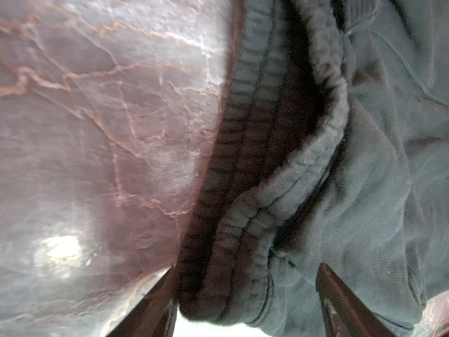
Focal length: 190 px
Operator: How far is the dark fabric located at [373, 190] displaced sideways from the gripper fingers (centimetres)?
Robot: right: 8 centimeters
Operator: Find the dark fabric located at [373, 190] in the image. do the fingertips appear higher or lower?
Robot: lower
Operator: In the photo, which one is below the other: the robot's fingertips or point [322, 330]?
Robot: point [322, 330]
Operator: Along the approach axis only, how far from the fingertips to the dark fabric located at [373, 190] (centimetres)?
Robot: 4 centimeters
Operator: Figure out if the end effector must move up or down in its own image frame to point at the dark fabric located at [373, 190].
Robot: up
